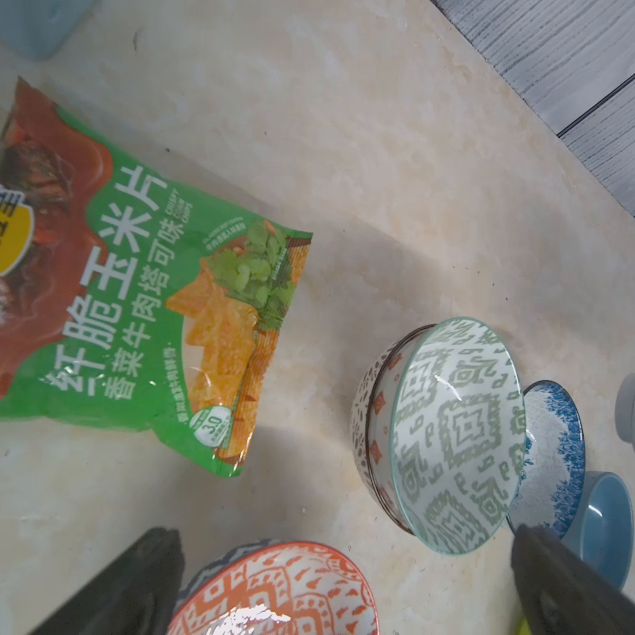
Is the grey-green geometric bowl at (453, 434) sitting left or right of the fingertips? Reply in plain English.
Answer:
I'm going with right.
Tell me which way, left or right, the TCP should go for the green snack bag at (79, 308). Reply in plain English.
Answer:
Left, judging by the image.
Report the depth value at the white lattice bowl at (363, 418). (in cm) Reply in plain English.
Answer:
Maybe 18.3 centimetres.
Forward gap along the gripper's pointing direction between gripper tips and the grey-green geometric bowl at (453, 434)? (in cm) Reply in plain English.
Answer:
The grey-green geometric bowl at (453, 434): 12.6 centimetres.
